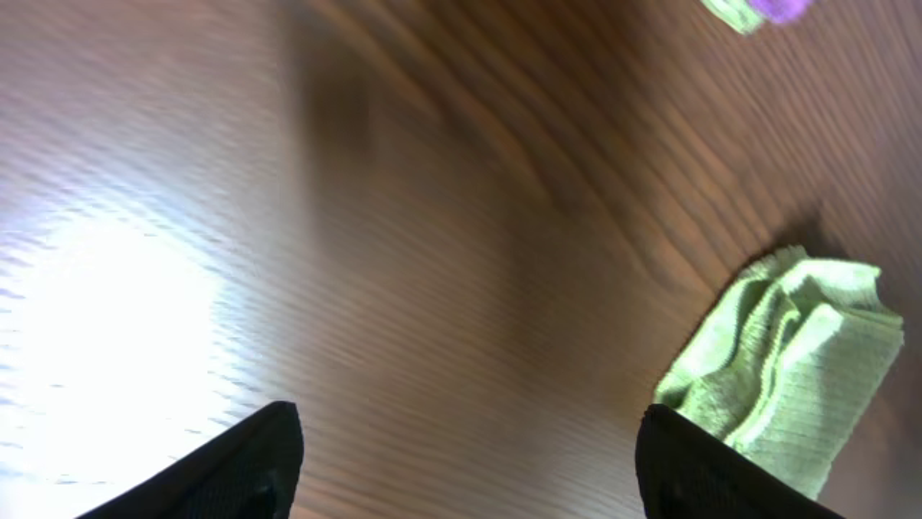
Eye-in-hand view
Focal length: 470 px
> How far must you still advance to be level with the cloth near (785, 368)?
about 147 mm
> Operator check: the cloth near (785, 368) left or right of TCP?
right
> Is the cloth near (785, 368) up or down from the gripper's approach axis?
down
